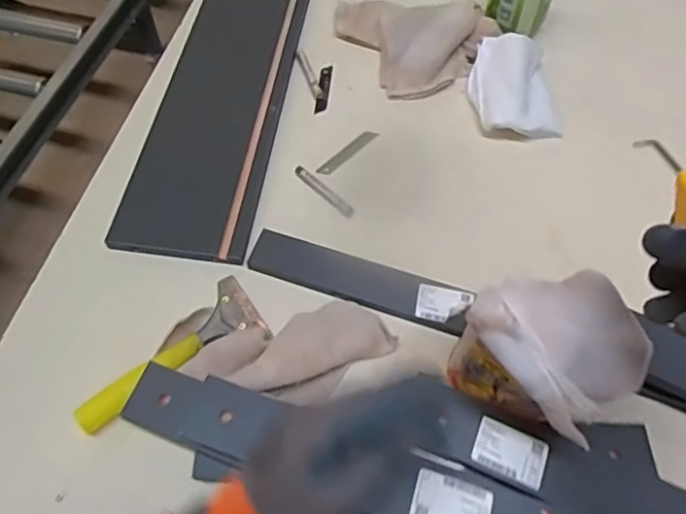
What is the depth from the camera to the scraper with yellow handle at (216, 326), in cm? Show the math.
Edges: (73, 414), (255, 306)
True size parallel to the image plane ≈ 22.4 cm
Size in the image = √((255 - 73)² + (414 - 306)²) = 212 px
Focal length ≈ 590 px
Depth = focal length · true size / size in the image = 590 · 22.4 / 212 = 62.3 cm
